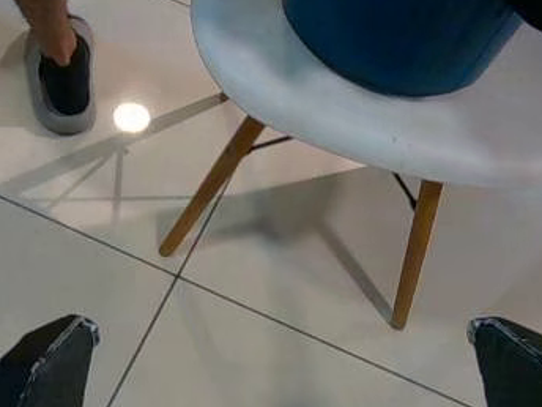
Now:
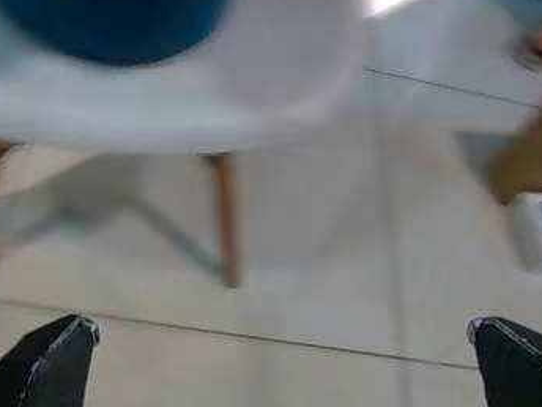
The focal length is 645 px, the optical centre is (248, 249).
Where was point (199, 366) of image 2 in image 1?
[352, 391]
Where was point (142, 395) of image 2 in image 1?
[295, 401]
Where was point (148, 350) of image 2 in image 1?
[309, 363]
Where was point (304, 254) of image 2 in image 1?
[471, 319]
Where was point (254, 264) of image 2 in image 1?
[422, 314]
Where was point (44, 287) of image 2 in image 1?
[231, 282]
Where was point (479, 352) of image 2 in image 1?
on the gripper
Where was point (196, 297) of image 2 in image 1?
[362, 328]
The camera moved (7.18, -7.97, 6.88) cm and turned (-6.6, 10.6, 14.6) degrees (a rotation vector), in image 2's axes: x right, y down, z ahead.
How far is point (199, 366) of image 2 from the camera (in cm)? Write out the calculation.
Same point in image 1: (352, 391)
Lens distortion: small
Corrected for the turn = (352, 391) rotated by (6.6, -10.6, -14.6) degrees = (254, 299)
Parallax in y = 299 - 366 = -67 px
Pixels from centre = 299 - 249 = 50 px
Depth = (focal length * move down - pixels from centre * move ahead) / parallax = (645 * (-7.97) - 50 * 6.88) / (-67) = (-5140.65 - 344) / (-67) = -5484.65 / (-67) = 81.9 cm
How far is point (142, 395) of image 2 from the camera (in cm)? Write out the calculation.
Same point in image 1: (295, 401)
Lens distortion: small
Corrected for the turn = (295, 401) rotated by (6.6, -10.6, -14.6) degrees = (204, 323)
Parallax in y = 323 - 395 = -72 px
Pixels from centre = 323 - 249 = 74 px
Depth = (focal length * move down - pixels from centre * move ahead) / parallax = (645 * (-7.97) - 74 * 6.88) / (-72) = (-5140.65 - 509.12) / (-72) = -5649.77 / (-72) = 78.5 cm
